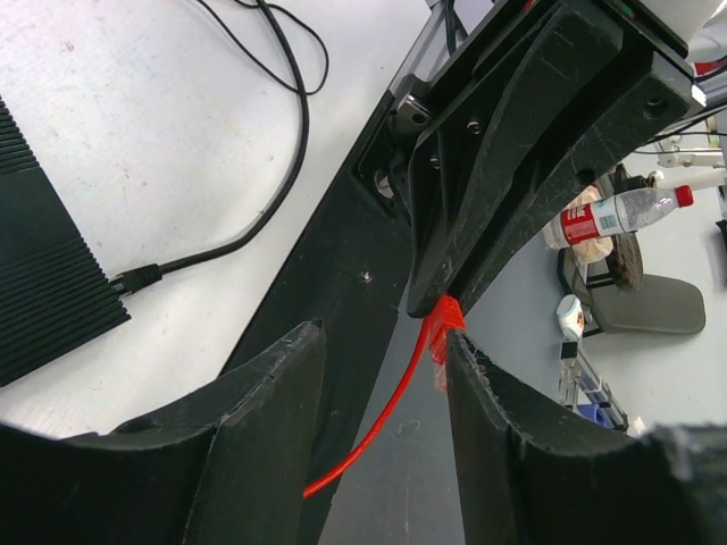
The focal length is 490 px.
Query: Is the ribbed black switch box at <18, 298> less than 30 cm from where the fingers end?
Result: yes
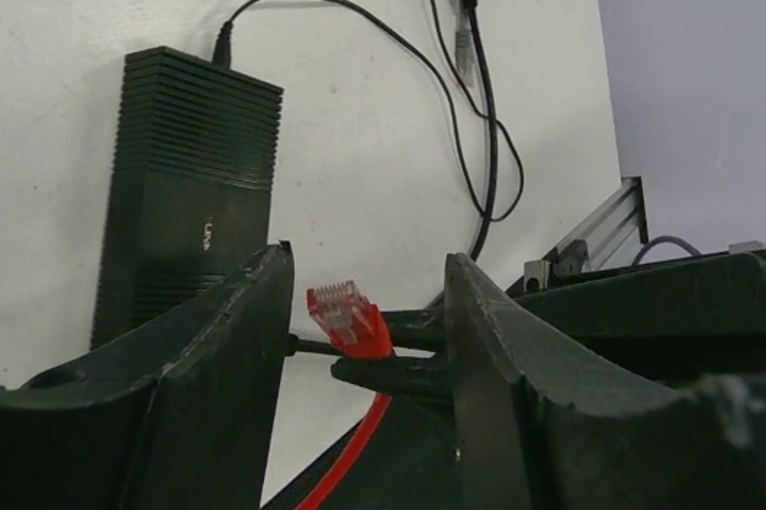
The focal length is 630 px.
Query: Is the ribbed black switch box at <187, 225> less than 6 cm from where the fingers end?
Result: no
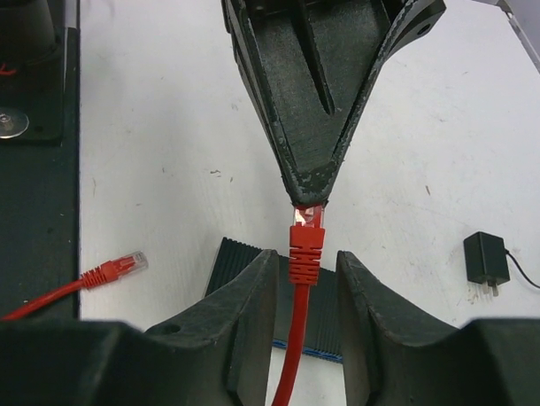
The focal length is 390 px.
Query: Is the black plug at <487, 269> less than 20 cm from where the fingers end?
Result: no
